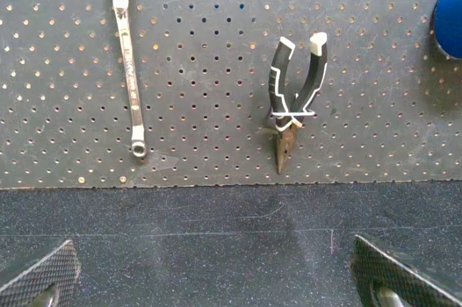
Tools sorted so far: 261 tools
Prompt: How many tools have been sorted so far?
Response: 261 tools

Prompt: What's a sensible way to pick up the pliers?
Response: Grip them by the handles, not the pointed tip.

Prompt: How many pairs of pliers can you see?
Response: There is one pair of pliers.

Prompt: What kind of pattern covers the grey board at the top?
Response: It is covered in a pattern of small round holes.

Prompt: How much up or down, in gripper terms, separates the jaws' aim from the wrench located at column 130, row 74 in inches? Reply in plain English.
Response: 0.4 in up in the wrist view.

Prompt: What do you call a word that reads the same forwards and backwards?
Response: A palindrome

